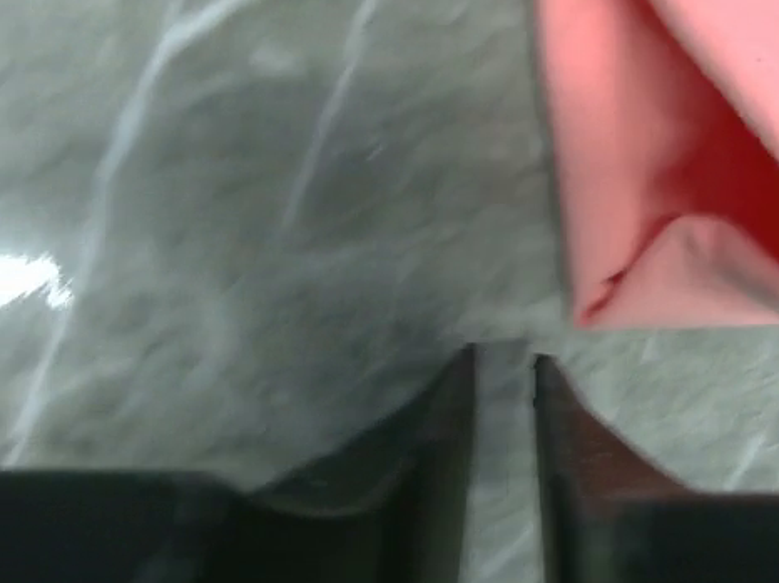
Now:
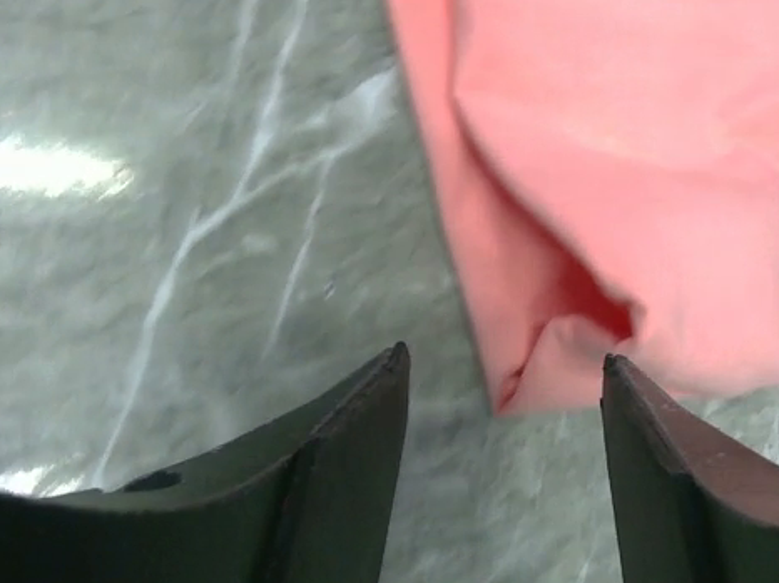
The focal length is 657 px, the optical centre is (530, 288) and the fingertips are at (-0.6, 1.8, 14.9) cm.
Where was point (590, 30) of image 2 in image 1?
out of view
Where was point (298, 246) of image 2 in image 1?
[335, 74]
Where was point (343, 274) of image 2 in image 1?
[397, 125]
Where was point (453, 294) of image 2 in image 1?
[544, 167]
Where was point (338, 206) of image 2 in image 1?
[398, 16]
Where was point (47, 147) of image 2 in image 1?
out of view
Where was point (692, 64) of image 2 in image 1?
out of view
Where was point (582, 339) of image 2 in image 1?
[729, 259]
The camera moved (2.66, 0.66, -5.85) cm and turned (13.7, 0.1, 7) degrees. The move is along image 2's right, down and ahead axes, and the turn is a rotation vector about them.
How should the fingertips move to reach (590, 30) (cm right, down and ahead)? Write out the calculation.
In image 1: out of view, so can't triangulate
Depth ~ 22.0 cm
Right of the camera = (x - centre x) * depth / focal length = (590 - 530) * 22.0 / 657 = 2.0 cm
Down from the camera = (y - centre y) * depth / focal length = (30 - 288) * 22.0 / 657 = -8.6 cm
From the fingertips = (right, down, depth) - fingertips = (2.0, -8.6, 22.0) - (-0.6, 1.8, 14.9) = (2.6, -10.4, 7.1) cm
Between the fingers? no
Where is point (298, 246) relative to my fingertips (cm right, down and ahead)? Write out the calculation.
In image 1: (335, 74)
Lens distortion: small
Without the rotation = (335, 74) rotated by (-13.7, -0.1, -7) degrees = (328, 262)
Parallax in x = 328 - 298 = 30 px
Pixels from centre = 328 - 530 = -202 px
Depth = (focal length * move right - pixels from centre * move ahead) / parallax = (657 * 2.66 - (-202) * (-5.85)) / 30 = (1747.62 - 1181.7) / 30 = 565.92 / 30 = 18.9 cm
Right of the camera = (x - centre x) * depth / focal length = (298 - 530) * 18.9 / 657 = -6.7 cm
Down from the camera = (y - centre y) * depth / focal length = (246 - 288) * 18.9 / 657 = -1.2 cm
From the fingertips = (right, down, depth) - fingertips = (-6.7, -1.2, 18.9) - (-0.6, 1.8, 14.9) = (-6.1, -3.0, 4.0) cm
Between the fingers? no
